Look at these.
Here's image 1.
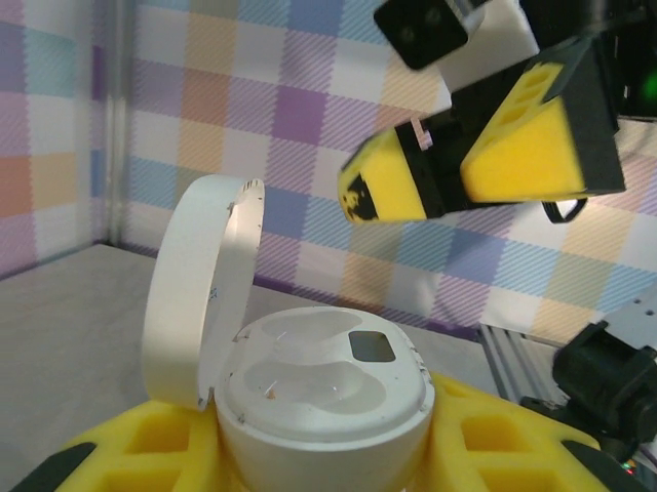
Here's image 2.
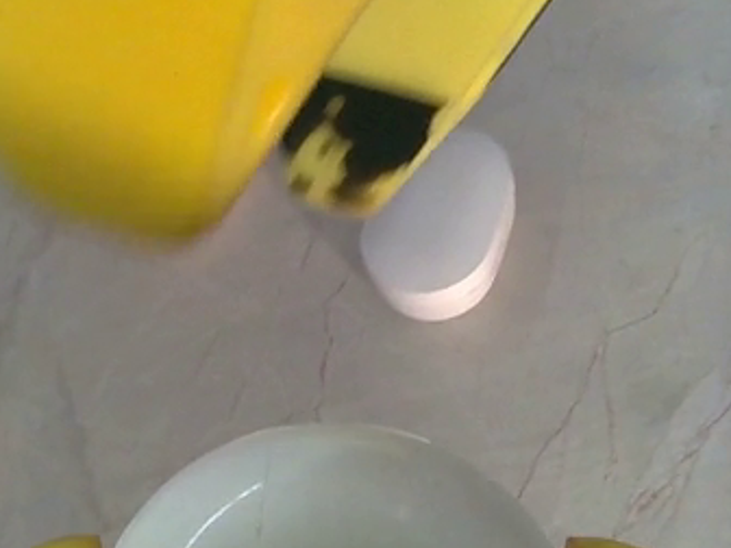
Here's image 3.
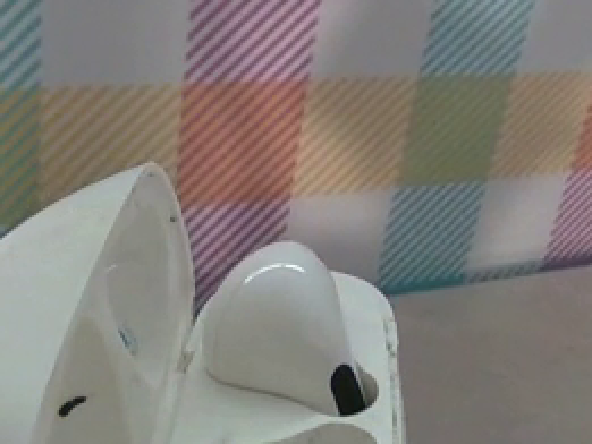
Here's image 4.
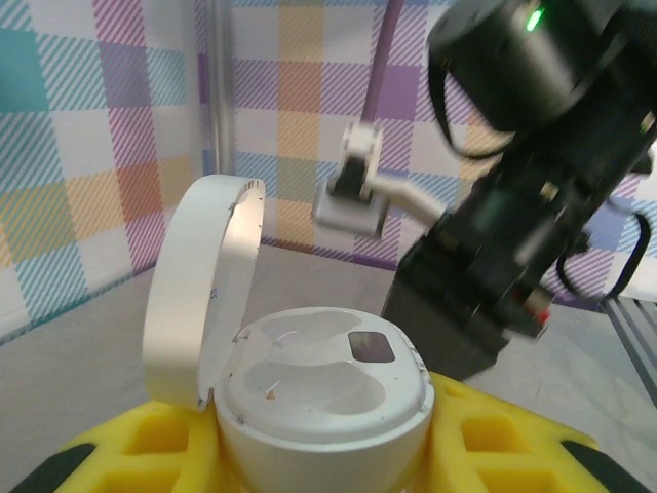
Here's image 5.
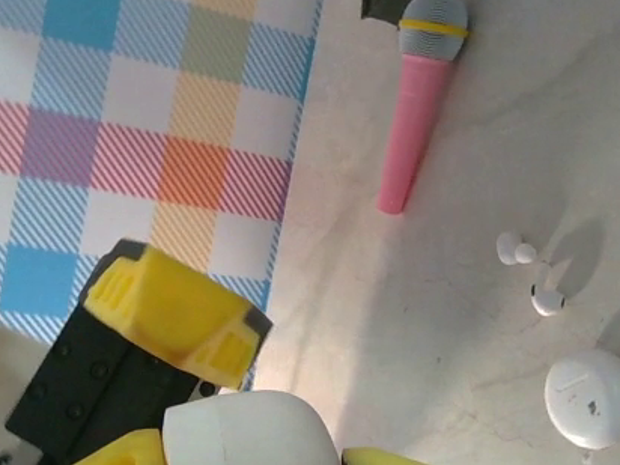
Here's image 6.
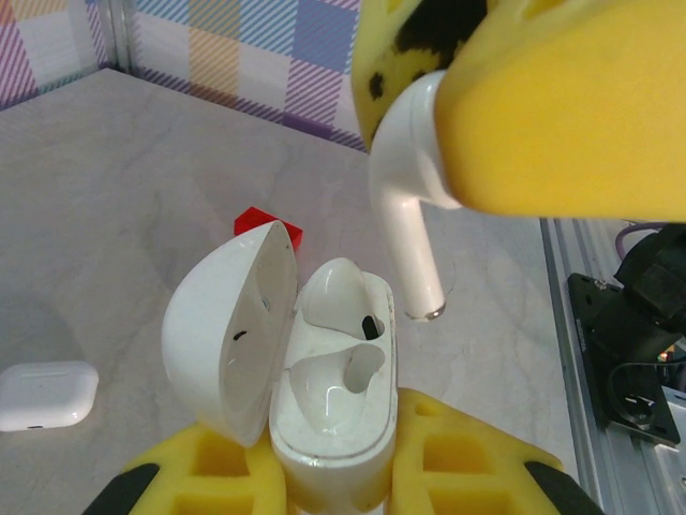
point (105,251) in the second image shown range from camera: 30.9 cm.
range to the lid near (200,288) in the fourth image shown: 5.2 cm.
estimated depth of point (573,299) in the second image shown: 25.7 cm.
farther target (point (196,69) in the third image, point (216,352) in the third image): Point (196,69) in the third image.
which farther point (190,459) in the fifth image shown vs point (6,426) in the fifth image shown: Point (6,426) in the fifth image shown.
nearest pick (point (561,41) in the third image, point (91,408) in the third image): Point (91,408) in the third image.
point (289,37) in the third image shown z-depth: 56.9 cm.
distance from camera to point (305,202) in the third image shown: 63.7 cm.
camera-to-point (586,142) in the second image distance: 28.2 cm.
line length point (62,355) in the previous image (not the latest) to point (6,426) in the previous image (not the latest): 3.0 cm.
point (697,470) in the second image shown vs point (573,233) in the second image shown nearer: Point (697,470) in the second image shown.
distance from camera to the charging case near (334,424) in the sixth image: 6.2 cm.
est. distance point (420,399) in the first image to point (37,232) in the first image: 75.3 cm.
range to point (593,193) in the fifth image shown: 34.7 cm.
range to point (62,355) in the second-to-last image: 20.0 cm.
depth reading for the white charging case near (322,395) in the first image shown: 6.5 cm.
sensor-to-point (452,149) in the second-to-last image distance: 47.3 cm.
